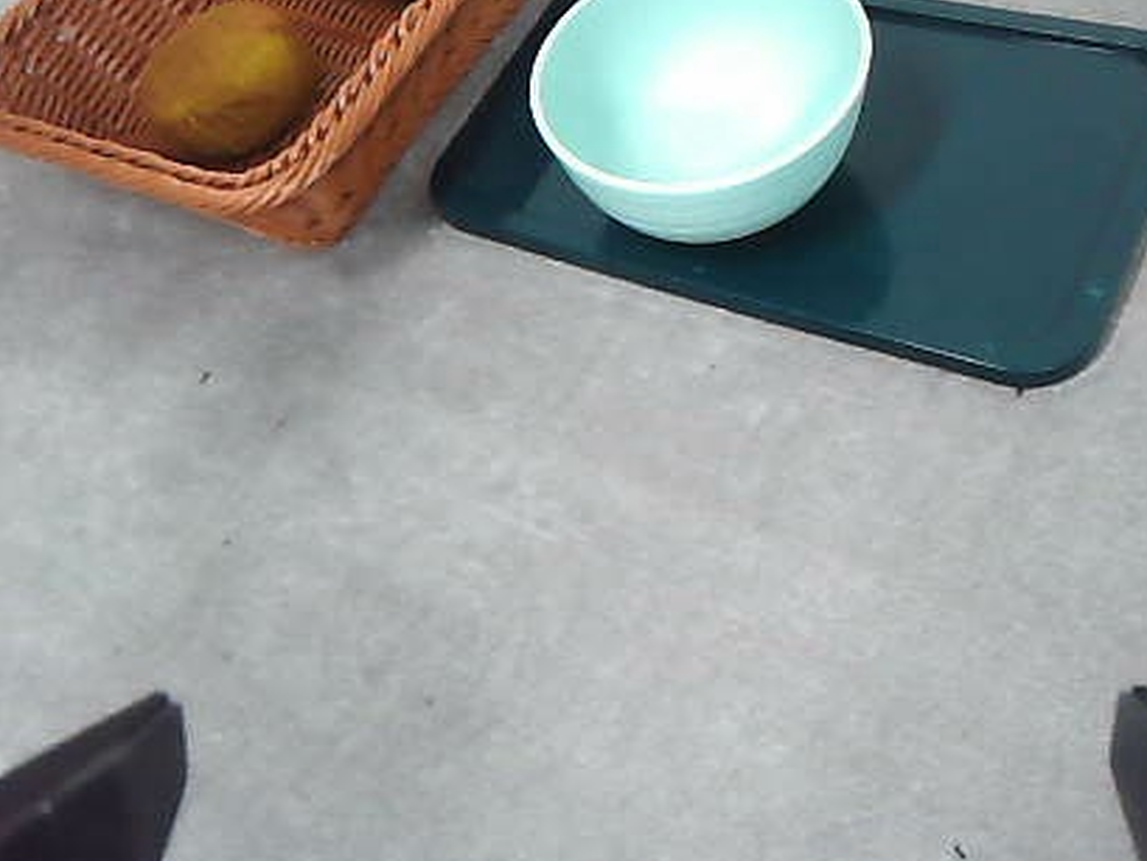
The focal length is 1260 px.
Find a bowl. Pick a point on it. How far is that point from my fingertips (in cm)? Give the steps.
Where the fingertips would meet: pixel (658, 731), depth: about 12.3 cm
Bowl: pixel (699, 85), depth: about 49.3 cm
Forward = object depth - fingertip depth = 49.3 - 12.3 = 37.0 cm
Right of the fingertips: about 1.9 cm
Down from the fingertips: about -16.3 cm
Total distance = sqrt(forward^2 + right^2 + down^2) = sqrt(37.0^2 + 1.9^2 + (-16.3)^2) = 40.5 cm
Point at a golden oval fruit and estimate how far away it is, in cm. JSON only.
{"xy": [231, 74], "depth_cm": 50.1}
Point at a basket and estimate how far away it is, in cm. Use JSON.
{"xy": [96, 29], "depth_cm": 55.5}
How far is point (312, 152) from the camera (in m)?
0.45
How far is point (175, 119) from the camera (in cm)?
50.3
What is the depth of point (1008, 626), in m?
0.37
